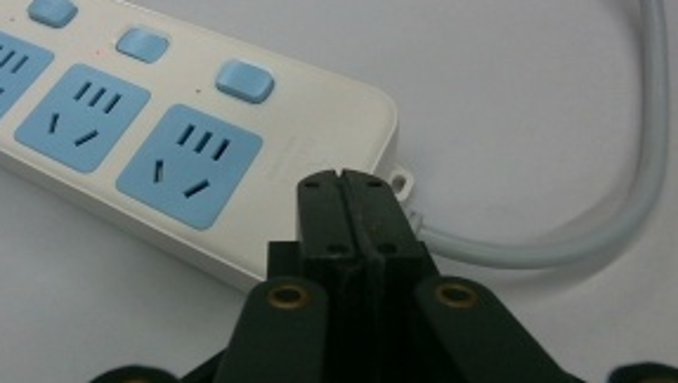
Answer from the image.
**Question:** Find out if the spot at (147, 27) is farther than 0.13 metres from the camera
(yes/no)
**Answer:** yes

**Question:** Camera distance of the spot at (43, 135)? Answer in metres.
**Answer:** 0.156 metres

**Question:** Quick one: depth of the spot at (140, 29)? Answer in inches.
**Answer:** 6.9 inches

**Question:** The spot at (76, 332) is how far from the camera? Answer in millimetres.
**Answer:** 158 millimetres

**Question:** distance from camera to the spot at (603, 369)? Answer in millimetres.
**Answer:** 155 millimetres

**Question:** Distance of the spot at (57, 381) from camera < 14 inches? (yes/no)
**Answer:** yes

